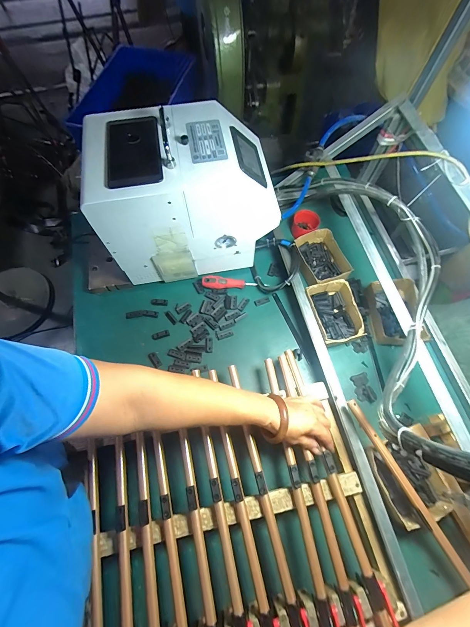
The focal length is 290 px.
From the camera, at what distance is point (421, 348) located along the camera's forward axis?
0.483m

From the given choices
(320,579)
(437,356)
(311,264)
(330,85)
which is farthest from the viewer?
(330,85)

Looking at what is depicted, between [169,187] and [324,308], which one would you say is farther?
[324,308]

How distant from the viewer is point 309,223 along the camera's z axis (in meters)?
0.776

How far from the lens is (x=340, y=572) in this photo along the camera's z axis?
0.455 metres

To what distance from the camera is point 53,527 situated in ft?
0.970

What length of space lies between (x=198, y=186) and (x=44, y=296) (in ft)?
5.571

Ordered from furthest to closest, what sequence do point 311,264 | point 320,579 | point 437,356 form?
point 311,264
point 437,356
point 320,579

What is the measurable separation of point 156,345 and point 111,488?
11.51 inches

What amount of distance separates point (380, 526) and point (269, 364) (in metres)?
0.326

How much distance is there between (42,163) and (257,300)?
230.4 cm

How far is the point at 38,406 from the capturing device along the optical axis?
246 millimetres

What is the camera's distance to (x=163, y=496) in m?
0.481

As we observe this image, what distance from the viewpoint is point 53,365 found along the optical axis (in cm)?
27.1

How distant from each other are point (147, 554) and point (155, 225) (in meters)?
0.554

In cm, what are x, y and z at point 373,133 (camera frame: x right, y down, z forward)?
(31.3, -40.7, 65.0)

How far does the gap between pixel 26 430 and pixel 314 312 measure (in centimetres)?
54.4

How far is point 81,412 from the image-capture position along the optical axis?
0.905 feet

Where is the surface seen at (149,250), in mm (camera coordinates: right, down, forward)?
(-176, -131, 592)

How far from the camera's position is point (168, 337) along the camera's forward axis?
2.197 feet

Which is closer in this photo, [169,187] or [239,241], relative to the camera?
[169,187]

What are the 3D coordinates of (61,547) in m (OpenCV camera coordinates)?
(-0.184, 0.248, 0.304)
